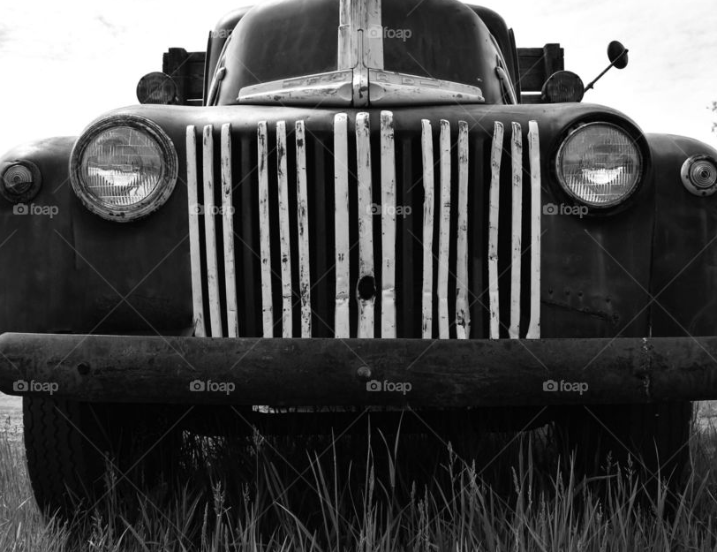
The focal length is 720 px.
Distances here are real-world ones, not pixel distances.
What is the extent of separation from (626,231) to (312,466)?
1.17 metres

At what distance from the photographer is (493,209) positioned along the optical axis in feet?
6.79

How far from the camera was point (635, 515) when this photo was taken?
6.84 feet

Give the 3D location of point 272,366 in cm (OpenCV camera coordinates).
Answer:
(-22, 23, 181)

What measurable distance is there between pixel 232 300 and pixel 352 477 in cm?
96

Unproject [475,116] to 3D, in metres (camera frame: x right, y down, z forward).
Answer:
(0.36, -0.49, 2.17)

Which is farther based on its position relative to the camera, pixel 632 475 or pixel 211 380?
pixel 632 475

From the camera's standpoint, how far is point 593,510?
1.93 metres

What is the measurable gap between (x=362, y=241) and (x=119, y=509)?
3.78 ft

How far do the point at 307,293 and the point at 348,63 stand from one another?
1.32 metres

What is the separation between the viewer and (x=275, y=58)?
329 centimetres

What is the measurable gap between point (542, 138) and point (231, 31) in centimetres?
247

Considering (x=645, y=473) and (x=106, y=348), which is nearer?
(x=106, y=348)

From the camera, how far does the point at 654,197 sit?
2.10m

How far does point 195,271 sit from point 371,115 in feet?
2.25

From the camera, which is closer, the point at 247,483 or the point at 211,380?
the point at 211,380

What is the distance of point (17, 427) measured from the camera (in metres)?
4.46

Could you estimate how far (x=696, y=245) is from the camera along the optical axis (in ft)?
6.89

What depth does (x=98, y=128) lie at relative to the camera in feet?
6.77

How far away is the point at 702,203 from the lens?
6.91 feet

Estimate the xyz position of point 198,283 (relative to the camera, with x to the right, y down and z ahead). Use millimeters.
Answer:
(-461, 23, 2074)
